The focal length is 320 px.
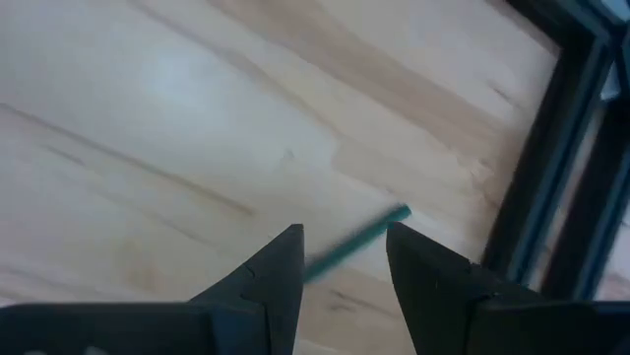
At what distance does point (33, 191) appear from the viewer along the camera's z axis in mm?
133

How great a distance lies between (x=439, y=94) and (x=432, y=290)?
143mm

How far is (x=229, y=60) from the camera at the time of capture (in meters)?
0.15

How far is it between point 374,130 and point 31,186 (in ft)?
0.53

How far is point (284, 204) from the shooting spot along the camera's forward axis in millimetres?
163

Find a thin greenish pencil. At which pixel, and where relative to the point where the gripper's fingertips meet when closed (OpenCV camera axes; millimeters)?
(354,243), offset (11, 16, 64)

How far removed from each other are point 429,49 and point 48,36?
0.605 feet

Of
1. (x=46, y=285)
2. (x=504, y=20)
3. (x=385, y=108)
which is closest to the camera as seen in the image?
(x=46, y=285)

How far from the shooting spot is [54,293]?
0.14 metres

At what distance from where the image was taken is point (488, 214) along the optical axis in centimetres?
20.0

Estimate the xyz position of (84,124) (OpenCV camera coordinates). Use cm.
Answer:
(-10.0, -2.3, 13.7)

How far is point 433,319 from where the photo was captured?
0.07m

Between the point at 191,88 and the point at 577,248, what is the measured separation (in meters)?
0.25

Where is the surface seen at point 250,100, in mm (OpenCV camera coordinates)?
(-32, -38, 156)

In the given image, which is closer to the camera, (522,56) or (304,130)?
(304,130)

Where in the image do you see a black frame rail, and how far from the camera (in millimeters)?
[551,187], 191 millimeters

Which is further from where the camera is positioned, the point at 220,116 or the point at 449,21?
the point at 449,21

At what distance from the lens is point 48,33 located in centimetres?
13.2

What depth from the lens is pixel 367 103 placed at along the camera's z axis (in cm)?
17.3
